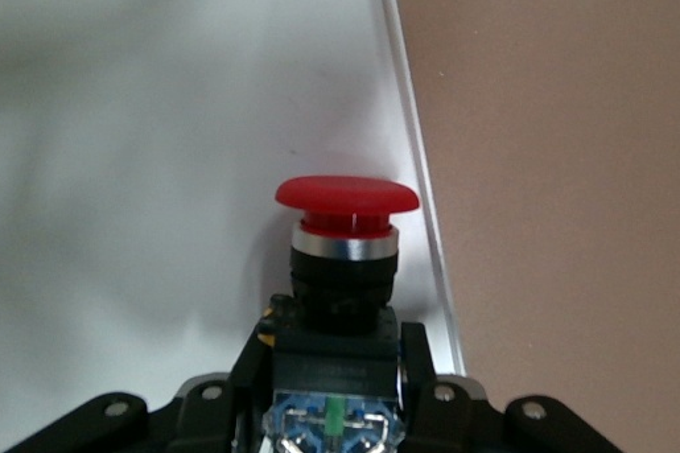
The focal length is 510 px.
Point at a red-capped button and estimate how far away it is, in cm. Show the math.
Pixel: (349, 206)
Opposite edges: (279, 203), (410, 210)
Size in the image = √((410 - 279)² + (210 - 203)²) = 131 px
Physical size ≈ 3.5 cm
Distance = focal length × physical size / size in the image = 510 × 3.5 / 131 = 13.6 cm
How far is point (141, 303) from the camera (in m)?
0.159
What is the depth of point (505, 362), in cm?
31.2
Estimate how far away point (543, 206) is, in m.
0.309
